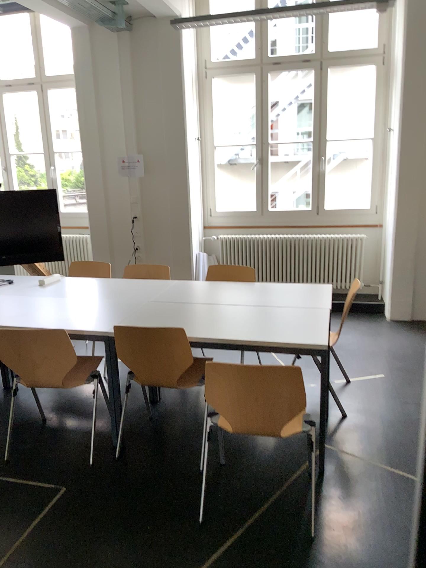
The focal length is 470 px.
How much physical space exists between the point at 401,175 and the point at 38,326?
11.5ft

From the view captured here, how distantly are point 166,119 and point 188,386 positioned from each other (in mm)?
3181

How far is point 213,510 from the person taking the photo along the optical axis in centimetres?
226

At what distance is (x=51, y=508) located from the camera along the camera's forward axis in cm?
229

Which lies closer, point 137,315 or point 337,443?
point 337,443

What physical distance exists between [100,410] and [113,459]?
1.73ft

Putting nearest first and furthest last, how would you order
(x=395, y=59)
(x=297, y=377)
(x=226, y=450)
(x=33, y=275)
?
(x=297, y=377), (x=226, y=450), (x=33, y=275), (x=395, y=59)

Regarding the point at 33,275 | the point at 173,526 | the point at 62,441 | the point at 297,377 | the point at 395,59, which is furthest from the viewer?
the point at 395,59

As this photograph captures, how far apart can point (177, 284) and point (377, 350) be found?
1.87 metres

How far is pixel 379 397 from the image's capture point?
128 inches

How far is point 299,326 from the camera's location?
2639 mm

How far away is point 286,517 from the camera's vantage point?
2.19m

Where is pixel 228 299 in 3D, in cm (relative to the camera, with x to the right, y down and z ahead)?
(11, 14, 311)

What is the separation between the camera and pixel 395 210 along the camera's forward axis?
4.55m

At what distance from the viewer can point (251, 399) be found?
2.02 meters

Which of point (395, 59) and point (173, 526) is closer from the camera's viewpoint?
point (173, 526)

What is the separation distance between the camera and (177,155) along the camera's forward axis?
4938mm

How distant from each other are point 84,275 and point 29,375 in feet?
5.16

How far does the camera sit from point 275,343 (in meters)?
2.39

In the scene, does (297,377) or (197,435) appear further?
(197,435)

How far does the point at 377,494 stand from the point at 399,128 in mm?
3356

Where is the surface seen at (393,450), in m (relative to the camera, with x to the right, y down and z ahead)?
(1.02, 0.97, 2.66)

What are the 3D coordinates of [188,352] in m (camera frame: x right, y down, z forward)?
(-0.13, 0.40, 2.53)
